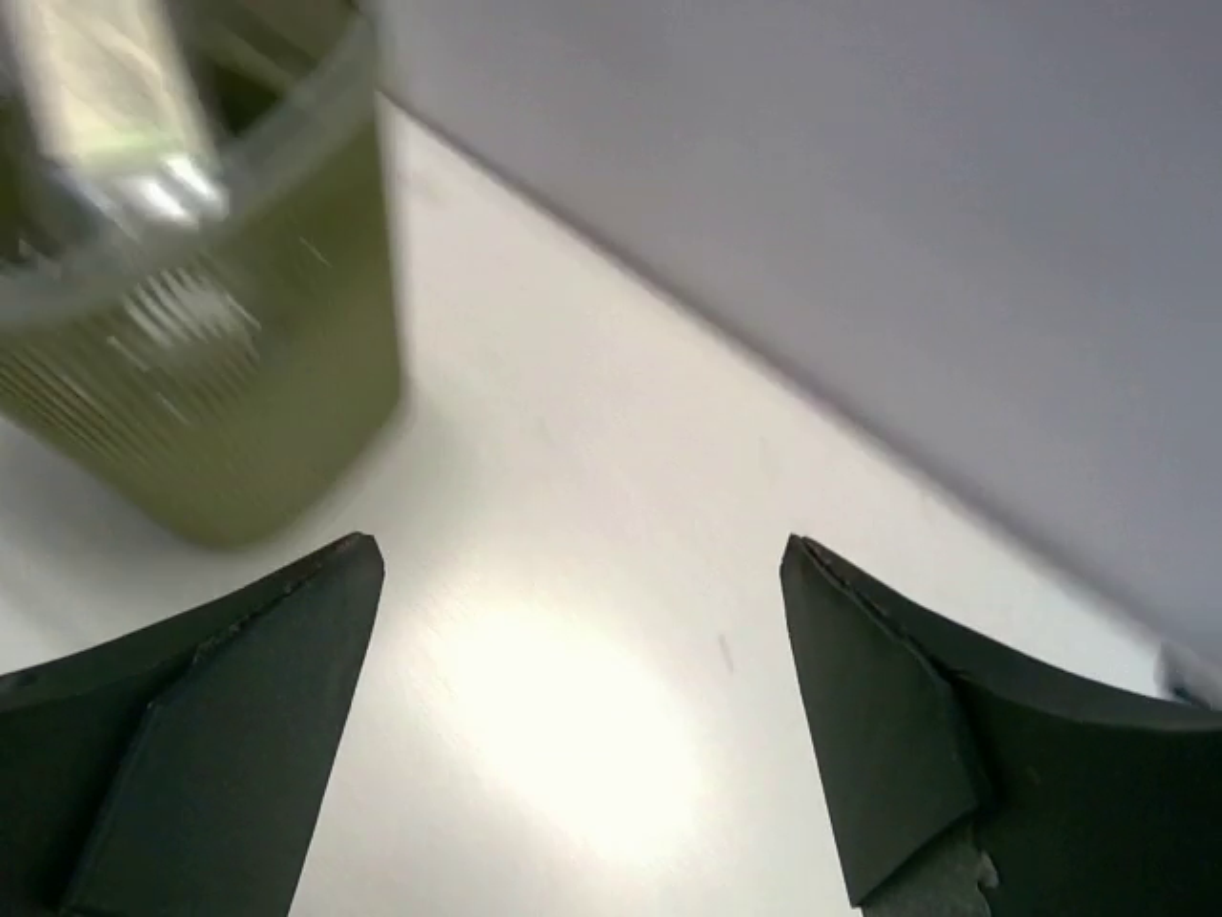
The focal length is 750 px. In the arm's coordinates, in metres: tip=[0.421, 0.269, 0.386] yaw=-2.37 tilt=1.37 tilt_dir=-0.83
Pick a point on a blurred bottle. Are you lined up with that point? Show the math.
Blurred bottle: pixel (115, 106)
Where the gripper would land, going straight down: (525, 763)
Gap right in the picture ≈ -0.186 m
Gap up in the picture ≈ 0.212 m
Picture right, in the arm's axes = (cos(yaw), sin(yaw)) = (cos(-2.37), sin(-2.37)) = (-0.717, -0.697)
Picture up, in the arm's axes = (-sin(yaw), cos(yaw)) = (0.697, -0.717)
Move = gap right * picture right + gap up * picture up = -0.186 * (-0.717, -0.697) + 0.212 * (0.697, -0.717) = (0.281, -0.022) m
Goal = tip + move = (0.421, 0.269) + (0.281, -0.022) = (0.702, 0.247) m
Distance to move = sqrt(0.281^2 + (-0.022)^2) = 0.282 m
Lined up (within 0.02 m)? 0.282 >= 0.02, so no
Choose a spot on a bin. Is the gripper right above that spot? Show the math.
Bin: pixel (230, 440)
Where the gripper would land, going straight down: (525, 763)
Gap right in the picture ≈ -0.163 m
Gap up in the picture ≈ 0.134 m
Picture right, in the arm's axes = (cos(yaw), sin(yaw)) = (cos(-2.37), sin(-2.37)) = (-0.717, -0.697)
Picture up, in the arm's axes = (-sin(yaw), cos(yaw)) = (0.697, -0.717)
Move = gap right * picture right + gap up * picture up = -0.163 * (-0.717, -0.697) + 0.134 * (0.697, -0.717) = (0.210, 0.018) m
Goal = tip + move = (0.421, 0.269) + (0.210, 0.018) = (0.631, 0.287) m
Distance to move = sqrt(0.210^2 + 0.018^2) = 0.211 m
Lined up (within 0.02 m)? 0.211 >= 0.02, so no
